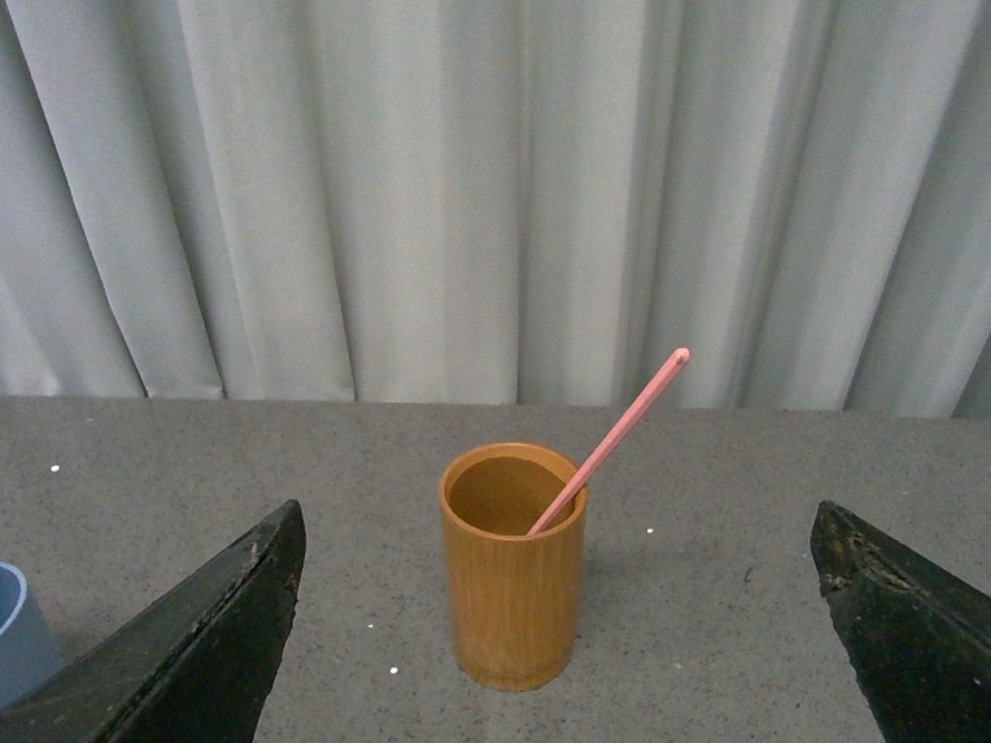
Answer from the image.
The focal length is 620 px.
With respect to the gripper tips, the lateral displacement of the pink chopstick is 7.9 centimetres to the right.
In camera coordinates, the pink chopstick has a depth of 29.5 centimetres.
